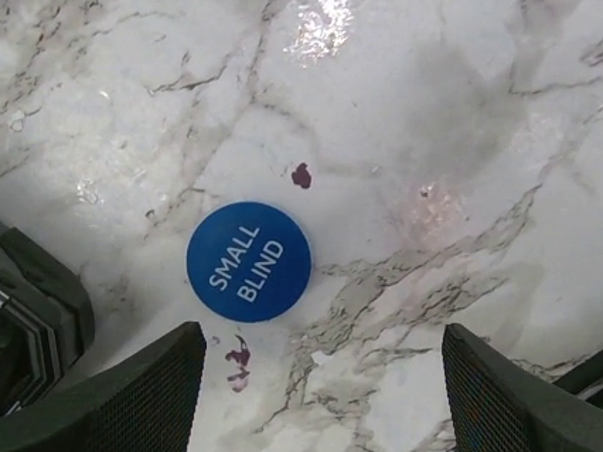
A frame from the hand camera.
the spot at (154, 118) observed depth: 21.6 cm.
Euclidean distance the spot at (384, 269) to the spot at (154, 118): 10.7 cm.
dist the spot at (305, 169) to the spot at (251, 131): 2.5 cm.
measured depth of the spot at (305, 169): 22.0 cm.
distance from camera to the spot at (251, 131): 21.7 cm.
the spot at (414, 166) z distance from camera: 22.1 cm.
